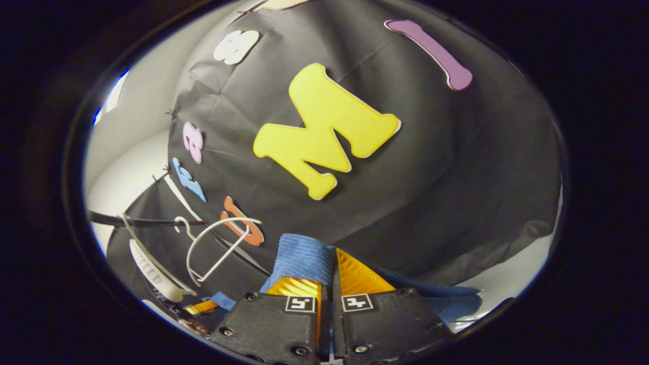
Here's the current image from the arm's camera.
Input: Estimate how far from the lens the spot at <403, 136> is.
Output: 0.331m from the camera.
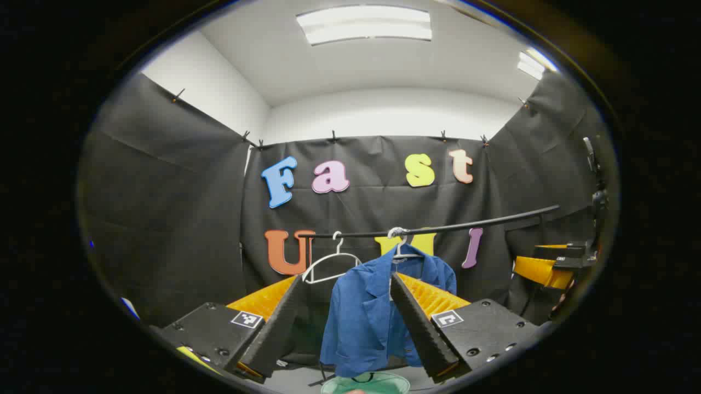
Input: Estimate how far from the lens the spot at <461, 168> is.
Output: 0.909m from the camera.
